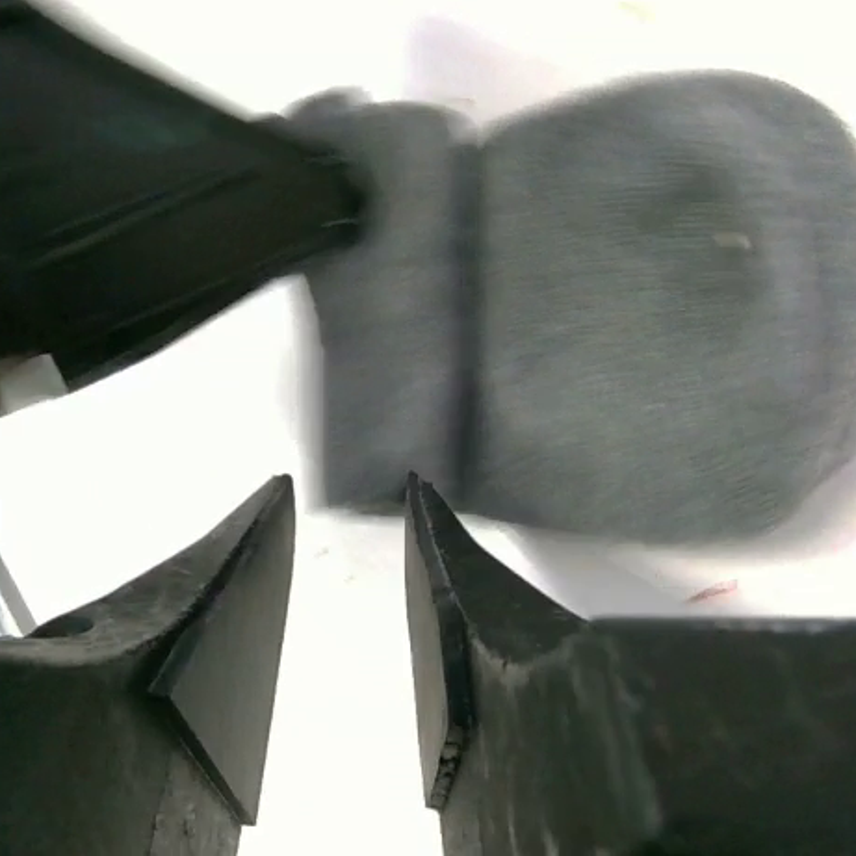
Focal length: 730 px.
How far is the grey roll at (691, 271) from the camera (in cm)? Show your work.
Actual span ≈ 9.1 cm
Edge pixels: (676, 541), (702, 74)
Apparent span = sqrt((702 - 676)^2 + (541 - 74)^2) = 468 px
Depth = focal length * actual span / apparent span = 730 * 9.1 / 468 = 14.2 cm
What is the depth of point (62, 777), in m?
0.049
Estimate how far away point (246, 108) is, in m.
0.229
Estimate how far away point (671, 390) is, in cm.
14.4
